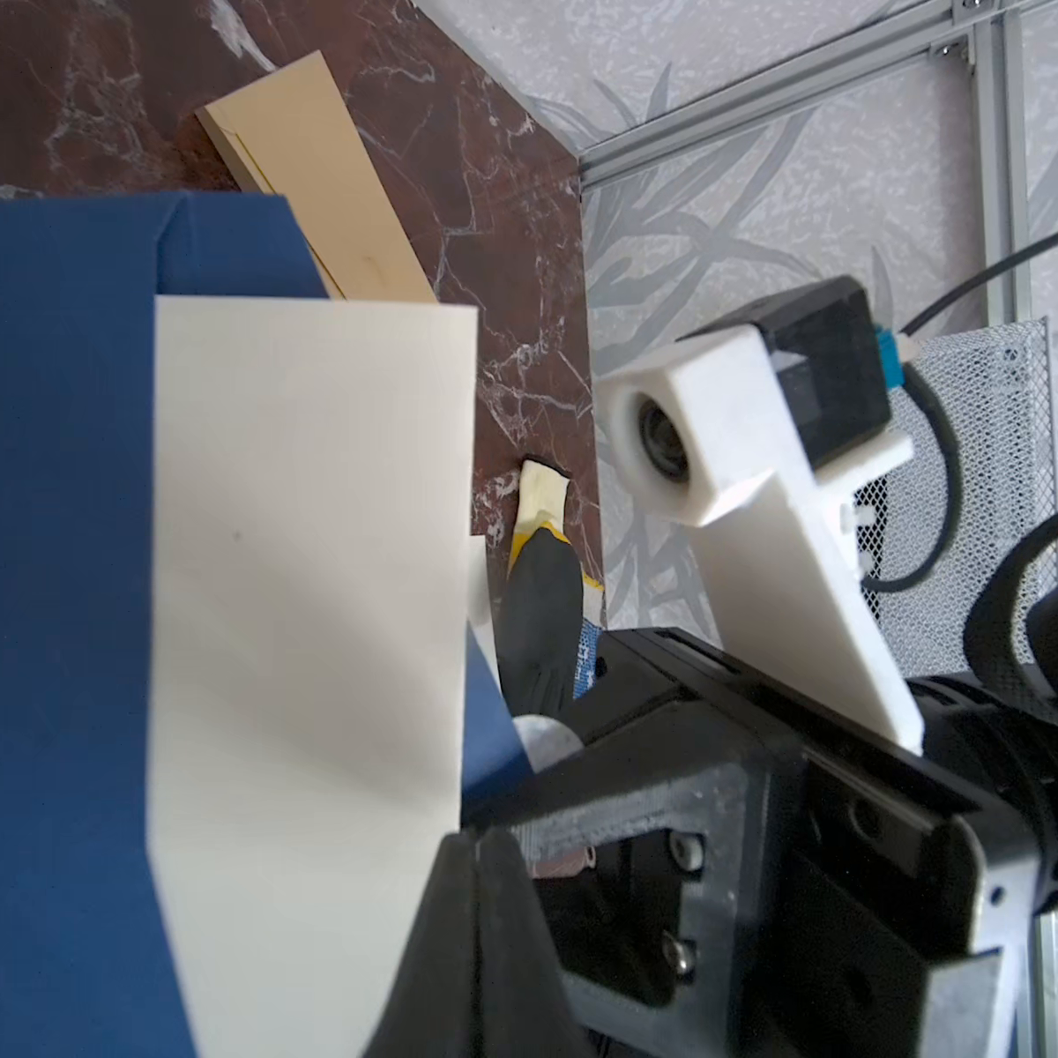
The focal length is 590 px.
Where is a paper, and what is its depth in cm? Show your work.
Location: (309, 589)
Edge pixels: (152, 676), (462, 683)
Apparent size = sqrt((462 - 152)^2 + (683 - 676)^2) = 310 px
Actual size: about 5.4 cm
Depth = focal length * actual size / apparent size = 590 * 5.4 / 310 = 10.3 cm
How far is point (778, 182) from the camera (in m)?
0.629
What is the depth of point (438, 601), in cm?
10.5
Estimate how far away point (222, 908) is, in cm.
10.7
